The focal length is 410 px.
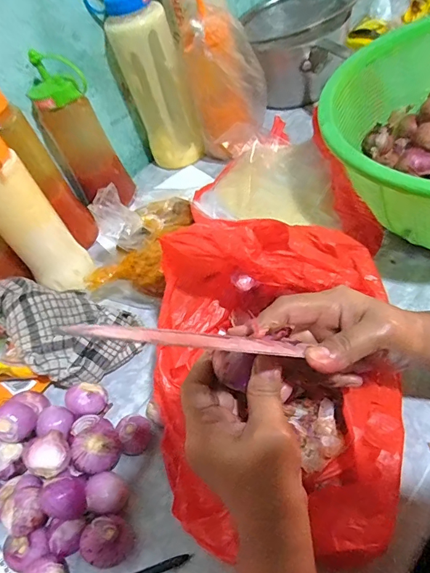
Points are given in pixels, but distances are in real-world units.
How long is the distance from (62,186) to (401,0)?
0.679 m

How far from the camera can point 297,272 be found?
34.6cm

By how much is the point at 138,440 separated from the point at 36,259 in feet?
0.891

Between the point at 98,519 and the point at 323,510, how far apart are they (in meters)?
0.189

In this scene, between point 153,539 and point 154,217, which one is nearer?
point 153,539

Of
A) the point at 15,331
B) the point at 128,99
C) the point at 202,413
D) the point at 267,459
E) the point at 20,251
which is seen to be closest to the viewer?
the point at 267,459

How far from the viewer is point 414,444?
0.328m

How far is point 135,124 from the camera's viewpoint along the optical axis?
726 millimetres

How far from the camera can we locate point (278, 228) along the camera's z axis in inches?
15.05

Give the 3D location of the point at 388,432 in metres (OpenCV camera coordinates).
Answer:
(0.141, 0.119, 0.305)

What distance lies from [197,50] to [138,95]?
0.417 feet

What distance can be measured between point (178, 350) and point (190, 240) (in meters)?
0.095

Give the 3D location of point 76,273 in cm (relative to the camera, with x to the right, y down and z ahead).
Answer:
(-17.4, -1.0, 55.6)

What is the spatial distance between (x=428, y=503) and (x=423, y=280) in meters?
0.246

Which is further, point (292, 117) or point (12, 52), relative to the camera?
point (292, 117)

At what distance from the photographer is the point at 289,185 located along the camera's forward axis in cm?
56.3

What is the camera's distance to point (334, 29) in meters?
0.709

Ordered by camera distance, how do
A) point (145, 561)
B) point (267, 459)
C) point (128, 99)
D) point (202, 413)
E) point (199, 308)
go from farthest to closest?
point (128, 99)
point (199, 308)
point (145, 561)
point (202, 413)
point (267, 459)

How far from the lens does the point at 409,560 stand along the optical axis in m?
0.276

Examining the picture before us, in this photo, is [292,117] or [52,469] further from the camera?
[292,117]

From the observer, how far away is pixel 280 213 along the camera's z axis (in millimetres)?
524

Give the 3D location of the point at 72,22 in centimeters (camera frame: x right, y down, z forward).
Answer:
(-17.6, -32.7, 60.8)

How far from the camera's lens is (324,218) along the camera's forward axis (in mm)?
501
